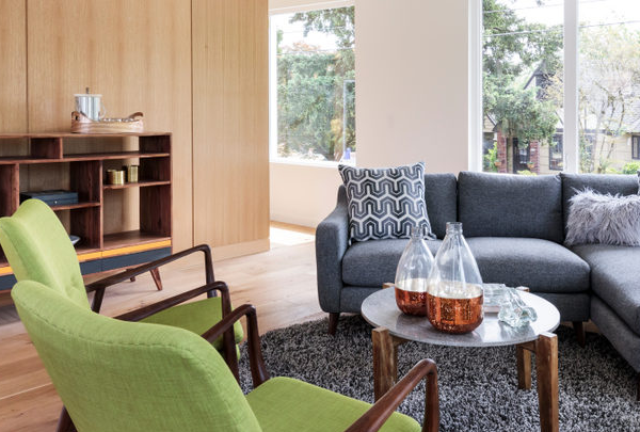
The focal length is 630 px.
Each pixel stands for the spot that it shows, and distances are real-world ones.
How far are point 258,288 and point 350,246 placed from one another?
1071 mm

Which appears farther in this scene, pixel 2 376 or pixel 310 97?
pixel 310 97

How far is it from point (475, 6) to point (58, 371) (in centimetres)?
518

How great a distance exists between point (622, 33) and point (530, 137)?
1.11 m

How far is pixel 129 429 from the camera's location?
1.09 metres

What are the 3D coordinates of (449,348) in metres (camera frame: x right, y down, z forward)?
(0.65, 0.65, 3.15)

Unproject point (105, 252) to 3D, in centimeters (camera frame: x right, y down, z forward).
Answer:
(-135, 22, 416)

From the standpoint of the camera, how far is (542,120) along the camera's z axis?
5224mm

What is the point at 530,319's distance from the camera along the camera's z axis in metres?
2.22

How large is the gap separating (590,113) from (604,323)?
2589 mm

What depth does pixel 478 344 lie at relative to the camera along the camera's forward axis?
200 centimetres

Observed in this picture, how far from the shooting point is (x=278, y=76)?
733cm

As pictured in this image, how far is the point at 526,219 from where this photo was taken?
12.6 feet

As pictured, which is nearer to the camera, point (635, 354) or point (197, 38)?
point (635, 354)

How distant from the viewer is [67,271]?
6.75 ft

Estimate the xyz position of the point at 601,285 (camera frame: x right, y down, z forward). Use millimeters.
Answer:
(1352, 333, 2977)

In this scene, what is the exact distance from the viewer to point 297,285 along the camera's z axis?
179 inches

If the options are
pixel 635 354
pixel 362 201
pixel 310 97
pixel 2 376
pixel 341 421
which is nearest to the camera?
pixel 341 421

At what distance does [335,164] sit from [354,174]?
3.00 meters

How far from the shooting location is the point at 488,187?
3.93 m

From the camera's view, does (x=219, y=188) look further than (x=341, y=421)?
Yes

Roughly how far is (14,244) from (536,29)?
4685 millimetres

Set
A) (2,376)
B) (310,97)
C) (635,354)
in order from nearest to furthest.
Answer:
(635,354) < (2,376) < (310,97)
